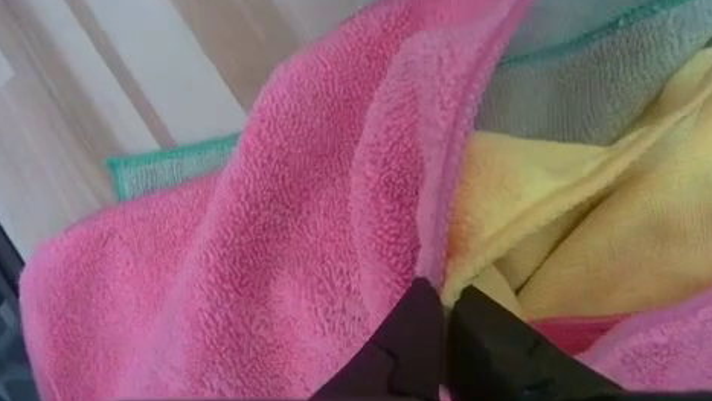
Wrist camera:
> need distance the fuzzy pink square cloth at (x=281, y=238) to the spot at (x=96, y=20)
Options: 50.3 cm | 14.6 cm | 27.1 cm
14.6 cm
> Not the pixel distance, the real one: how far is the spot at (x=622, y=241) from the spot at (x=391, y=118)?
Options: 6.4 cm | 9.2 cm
9.2 cm
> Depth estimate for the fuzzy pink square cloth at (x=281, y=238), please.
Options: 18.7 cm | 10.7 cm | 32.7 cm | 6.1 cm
18.7 cm
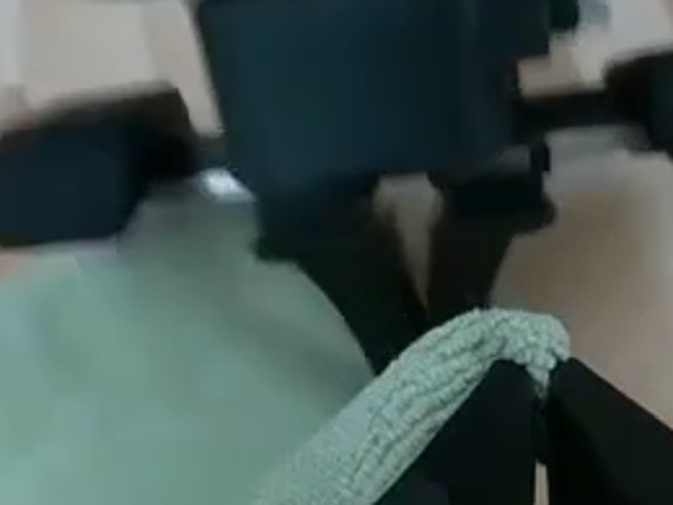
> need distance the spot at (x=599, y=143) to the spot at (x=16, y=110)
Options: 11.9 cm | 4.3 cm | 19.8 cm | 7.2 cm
19.8 cm
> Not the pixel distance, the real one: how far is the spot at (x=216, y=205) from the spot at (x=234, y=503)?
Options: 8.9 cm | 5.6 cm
8.9 cm
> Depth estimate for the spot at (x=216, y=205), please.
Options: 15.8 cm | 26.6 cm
26.6 cm
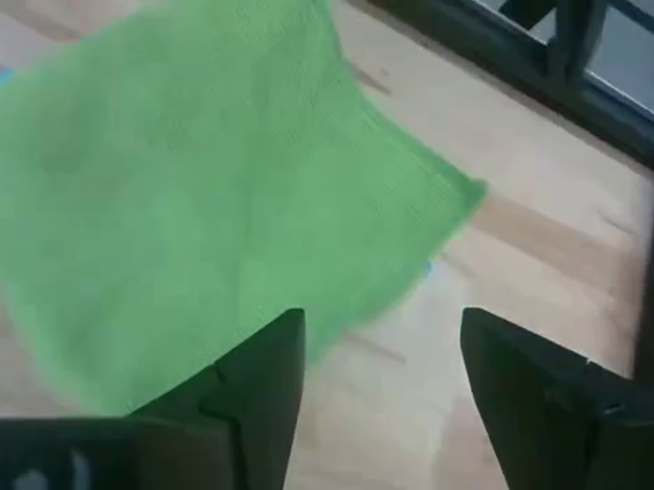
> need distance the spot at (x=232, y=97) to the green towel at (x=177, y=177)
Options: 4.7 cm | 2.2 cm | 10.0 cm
4.7 cm
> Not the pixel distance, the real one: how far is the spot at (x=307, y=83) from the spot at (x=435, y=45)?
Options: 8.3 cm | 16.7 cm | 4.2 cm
8.3 cm
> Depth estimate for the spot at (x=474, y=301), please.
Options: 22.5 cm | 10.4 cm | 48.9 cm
22.5 cm
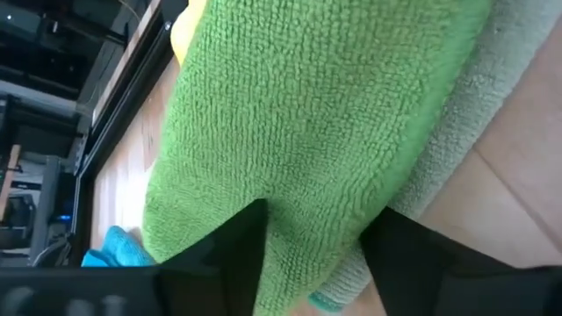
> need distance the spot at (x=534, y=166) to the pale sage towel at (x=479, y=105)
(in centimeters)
2.5 cm
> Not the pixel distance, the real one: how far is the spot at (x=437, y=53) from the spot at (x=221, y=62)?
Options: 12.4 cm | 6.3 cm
6.3 cm
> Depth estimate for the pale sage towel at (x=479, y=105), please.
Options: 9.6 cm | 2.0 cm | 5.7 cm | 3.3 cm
9.6 cm
